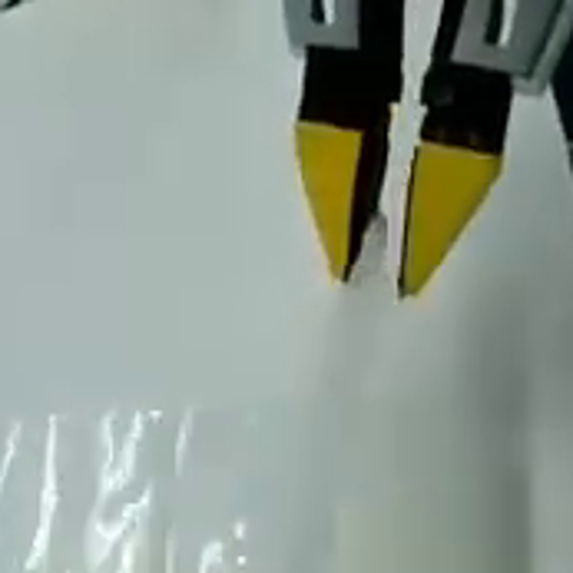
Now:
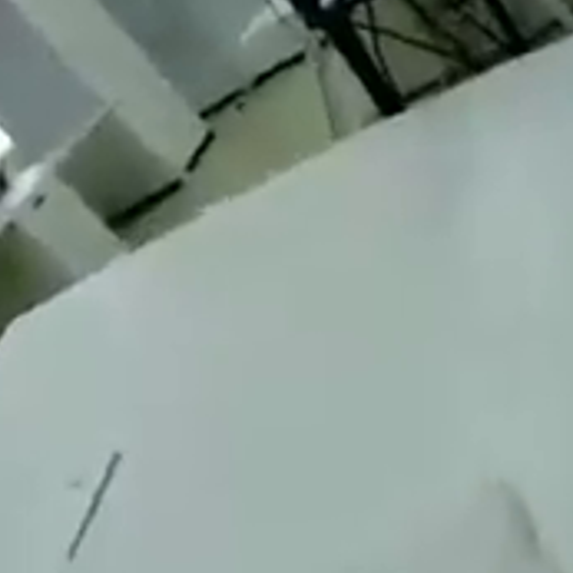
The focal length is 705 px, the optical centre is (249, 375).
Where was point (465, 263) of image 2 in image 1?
[207, 60]
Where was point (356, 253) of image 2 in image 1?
[112, 48]
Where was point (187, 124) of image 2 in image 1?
out of view
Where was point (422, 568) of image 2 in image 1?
[84, 295]
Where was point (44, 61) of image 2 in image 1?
out of view
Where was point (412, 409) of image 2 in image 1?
[115, 167]
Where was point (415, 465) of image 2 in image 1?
[103, 211]
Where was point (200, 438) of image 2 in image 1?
out of view
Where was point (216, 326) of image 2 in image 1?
out of view
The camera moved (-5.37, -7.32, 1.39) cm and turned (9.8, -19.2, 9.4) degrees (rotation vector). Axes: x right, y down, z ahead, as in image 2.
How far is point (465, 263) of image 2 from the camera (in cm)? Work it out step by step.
Same point in image 1: (207, 60)
Lens distortion: too large to triangulate
Estimated depth ≈ 50.3 cm
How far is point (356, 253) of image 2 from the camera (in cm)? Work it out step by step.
Same point in image 1: (112, 48)
Lens distortion: too large to triangulate
Estimated depth ≈ 61.7 cm
